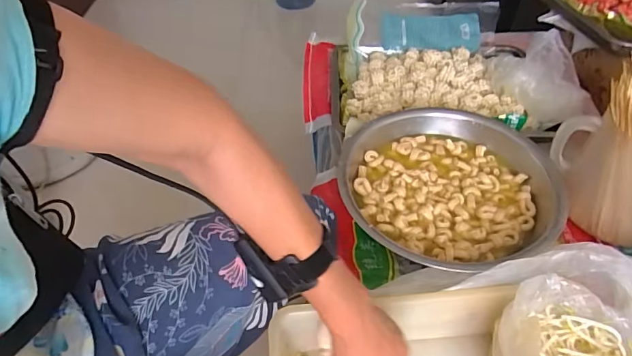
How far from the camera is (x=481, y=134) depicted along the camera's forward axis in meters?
0.71

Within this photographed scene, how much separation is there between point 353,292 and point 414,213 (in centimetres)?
28.2

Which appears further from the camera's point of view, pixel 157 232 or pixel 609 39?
pixel 609 39

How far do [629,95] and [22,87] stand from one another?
0.64 m

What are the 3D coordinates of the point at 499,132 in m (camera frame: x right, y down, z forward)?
(0.306, -0.076, 0.694)

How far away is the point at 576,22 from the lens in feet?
2.72

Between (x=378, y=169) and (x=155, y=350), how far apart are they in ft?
1.37

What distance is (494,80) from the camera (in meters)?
0.82

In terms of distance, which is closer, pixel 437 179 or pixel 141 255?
pixel 141 255

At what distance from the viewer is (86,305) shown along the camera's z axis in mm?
407

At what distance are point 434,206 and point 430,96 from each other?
0.909ft

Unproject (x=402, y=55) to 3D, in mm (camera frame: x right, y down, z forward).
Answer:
(195, -276, 939)

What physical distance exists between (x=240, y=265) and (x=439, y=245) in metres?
0.27

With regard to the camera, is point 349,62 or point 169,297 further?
point 349,62

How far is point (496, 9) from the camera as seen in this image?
3.260ft

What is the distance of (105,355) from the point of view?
0.40m

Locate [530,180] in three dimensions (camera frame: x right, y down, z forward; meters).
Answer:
(0.335, 0.004, 0.648)

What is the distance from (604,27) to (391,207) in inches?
21.91

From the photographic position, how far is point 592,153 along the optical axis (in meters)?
0.61

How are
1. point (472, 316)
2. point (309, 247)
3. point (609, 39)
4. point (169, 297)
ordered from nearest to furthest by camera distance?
1. point (309, 247)
2. point (169, 297)
3. point (472, 316)
4. point (609, 39)

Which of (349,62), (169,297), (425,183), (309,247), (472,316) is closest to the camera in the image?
(309,247)

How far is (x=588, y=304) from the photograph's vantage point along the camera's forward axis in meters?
0.45

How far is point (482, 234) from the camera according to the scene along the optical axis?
0.59 m
